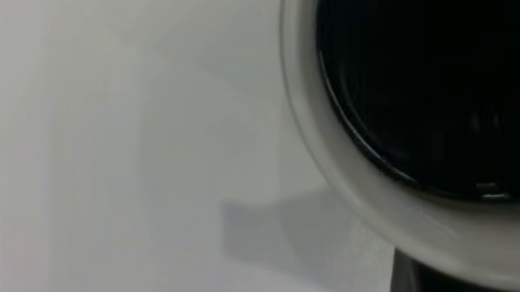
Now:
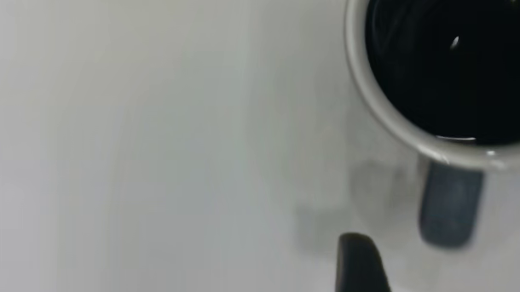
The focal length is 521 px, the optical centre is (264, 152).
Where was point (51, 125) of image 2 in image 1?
out of view
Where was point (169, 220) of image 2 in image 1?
out of view
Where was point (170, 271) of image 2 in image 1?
out of view
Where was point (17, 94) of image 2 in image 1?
out of view
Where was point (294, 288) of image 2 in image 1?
out of view
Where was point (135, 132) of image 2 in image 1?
out of view
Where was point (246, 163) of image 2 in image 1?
out of view
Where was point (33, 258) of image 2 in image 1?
out of view
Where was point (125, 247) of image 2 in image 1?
out of view
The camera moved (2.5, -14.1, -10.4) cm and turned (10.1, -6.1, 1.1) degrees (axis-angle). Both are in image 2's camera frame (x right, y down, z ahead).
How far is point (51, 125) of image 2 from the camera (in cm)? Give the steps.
In image 1: out of view, so can't triangulate
Depth by eye ≈ 32.8 cm
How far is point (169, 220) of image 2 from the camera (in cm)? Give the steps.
In image 1: out of view, so can't triangulate
Depth by eye ≈ 31.1 cm
